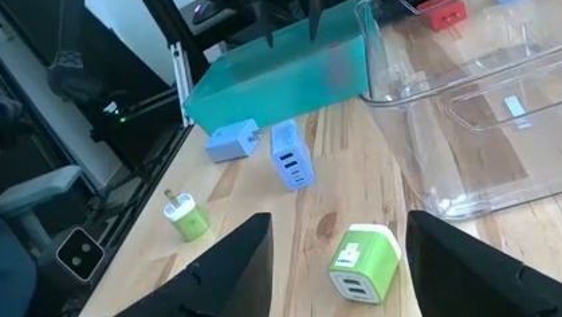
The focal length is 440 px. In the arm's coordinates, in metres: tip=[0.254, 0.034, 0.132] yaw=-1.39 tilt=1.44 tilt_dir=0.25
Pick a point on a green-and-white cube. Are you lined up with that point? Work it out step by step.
Green-and-white cube: at (364, 263)
Where the gripper would land if lowered vertically: below the picture
Error right in the picture ≈ -0.030 m
Error up in the picture ≈ 0.110 m
Picture right, in the arm's axes = (cos(yaw), sin(yaw)) = (cos(-1.39), sin(-1.39)) = (0.180, -0.984)
Picture up, in the arm's axes = (-sin(yaw), cos(yaw)) = (0.984, 0.180)
Move = error right · picture right + error up · picture up = -0.030 · (0.180, -0.984) + 0.110 · (0.984, 0.180) = (0.103, 0.049) m
Target = tip + move = (0.254, 0.034) + (0.103, 0.049) = (0.357, 0.083) m
Distance to move = √(0.103² + 0.049²) = 0.114 m
Lined up (within 0.02 m)? 0.114 ≥ 0.02, so no
